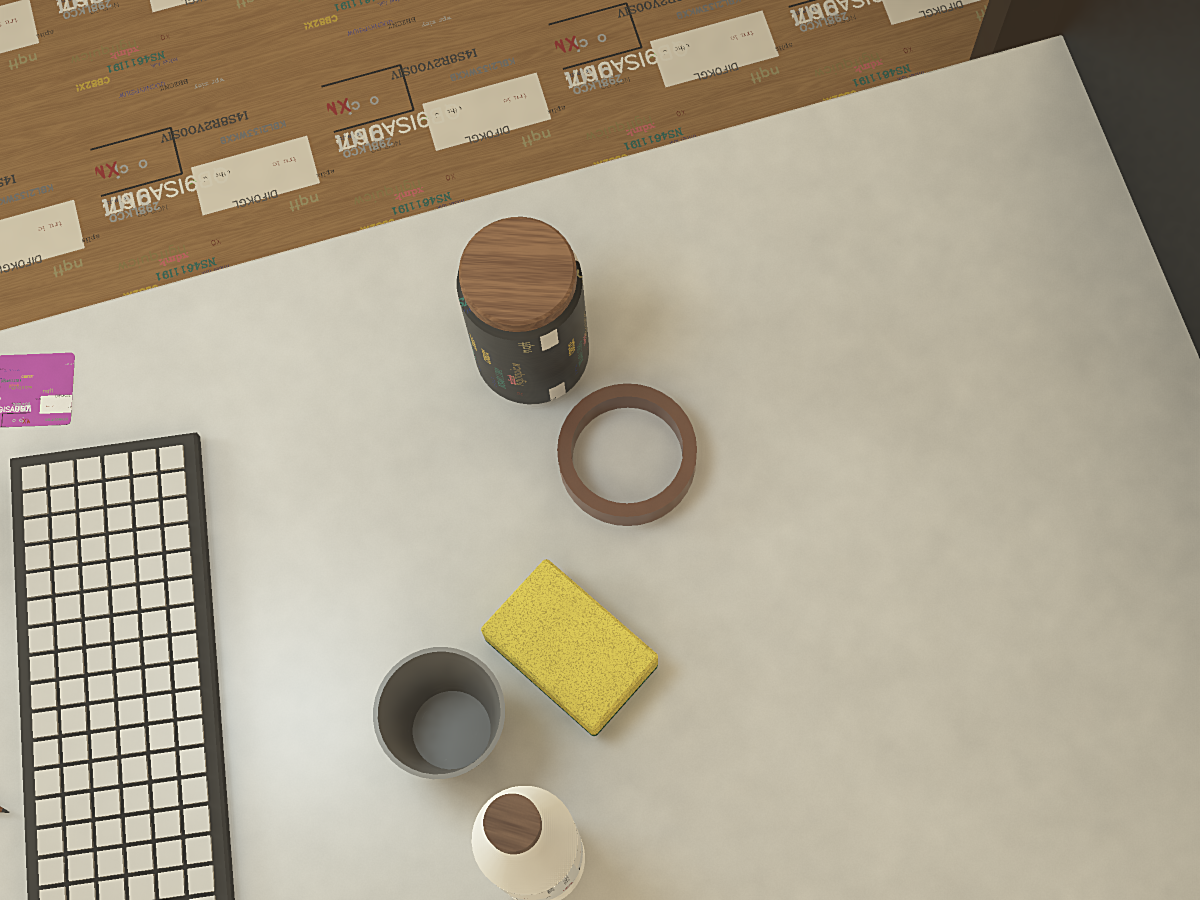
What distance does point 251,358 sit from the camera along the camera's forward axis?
1.255 m

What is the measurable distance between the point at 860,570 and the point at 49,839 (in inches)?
22.01

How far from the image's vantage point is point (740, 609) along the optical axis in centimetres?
119.1

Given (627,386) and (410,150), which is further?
(410,150)

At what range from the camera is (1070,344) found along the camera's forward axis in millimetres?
1241

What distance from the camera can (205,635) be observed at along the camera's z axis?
3.876ft

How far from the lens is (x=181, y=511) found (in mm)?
1205

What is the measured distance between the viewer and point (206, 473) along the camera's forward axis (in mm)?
1230

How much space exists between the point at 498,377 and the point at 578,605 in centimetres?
16.4

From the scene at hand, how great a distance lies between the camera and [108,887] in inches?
44.52

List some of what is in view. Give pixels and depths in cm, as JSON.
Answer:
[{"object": "keyboard", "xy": [119, 675], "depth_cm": 117.2}]

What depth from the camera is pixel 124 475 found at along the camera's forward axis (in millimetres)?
1214

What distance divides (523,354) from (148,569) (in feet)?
0.973

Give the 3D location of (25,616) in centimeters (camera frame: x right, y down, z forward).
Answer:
(-38.5, 11.2, 118.9)

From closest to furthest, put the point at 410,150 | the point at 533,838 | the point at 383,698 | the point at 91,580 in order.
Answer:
the point at 533,838
the point at 383,698
the point at 91,580
the point at 410,150

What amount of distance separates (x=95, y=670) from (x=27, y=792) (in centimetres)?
8.8

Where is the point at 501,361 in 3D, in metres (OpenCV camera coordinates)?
(-0.064, -0.058, 1.158)

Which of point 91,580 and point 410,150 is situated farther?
point 410,150
